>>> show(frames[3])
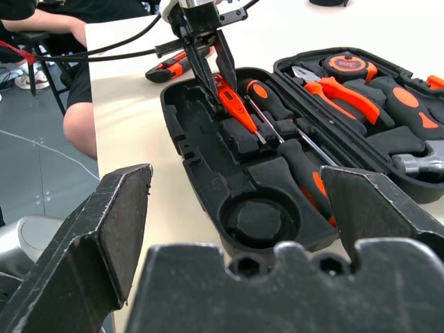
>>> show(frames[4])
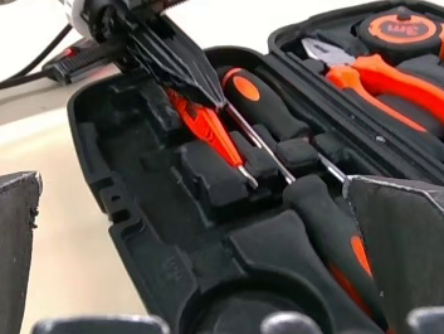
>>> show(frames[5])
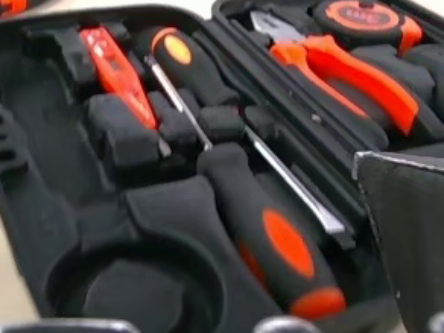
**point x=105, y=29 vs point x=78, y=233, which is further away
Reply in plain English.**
Point x=105, y=29 is deeper.

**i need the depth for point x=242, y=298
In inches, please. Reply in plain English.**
Depth: 7.8 inches.

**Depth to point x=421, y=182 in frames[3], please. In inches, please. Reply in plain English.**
The camera is 8.1 inches from point x=421, y=182 in frames[3].

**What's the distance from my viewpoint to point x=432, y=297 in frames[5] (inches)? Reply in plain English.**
I'd estimate 3.4 inches.

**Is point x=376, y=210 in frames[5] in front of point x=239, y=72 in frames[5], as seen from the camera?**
yep

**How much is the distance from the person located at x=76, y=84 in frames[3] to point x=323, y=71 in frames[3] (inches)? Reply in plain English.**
Somewhere around 34.4 inches.

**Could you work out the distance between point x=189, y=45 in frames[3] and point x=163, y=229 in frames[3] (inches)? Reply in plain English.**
That's roughly 7.9 inches.

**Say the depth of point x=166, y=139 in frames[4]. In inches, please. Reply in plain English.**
Somewhere near 12.1 inches.

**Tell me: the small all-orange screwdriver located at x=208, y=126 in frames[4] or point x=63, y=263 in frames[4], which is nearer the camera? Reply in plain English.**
Looks like point x=63, y=263 in frames[4].

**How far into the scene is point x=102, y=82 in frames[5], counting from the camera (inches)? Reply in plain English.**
The depth is 12.2 inches.

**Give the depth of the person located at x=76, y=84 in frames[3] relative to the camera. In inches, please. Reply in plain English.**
That's 36.9 inches.

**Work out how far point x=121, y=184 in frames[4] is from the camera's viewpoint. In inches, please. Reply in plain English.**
Roughly 9.8 inches from the viewpoint.

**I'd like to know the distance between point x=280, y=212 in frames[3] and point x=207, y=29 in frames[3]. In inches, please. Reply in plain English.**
~7.9 inches

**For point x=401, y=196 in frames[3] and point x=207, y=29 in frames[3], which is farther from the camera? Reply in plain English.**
Point x=207, y=29 in frames[3], by depth.

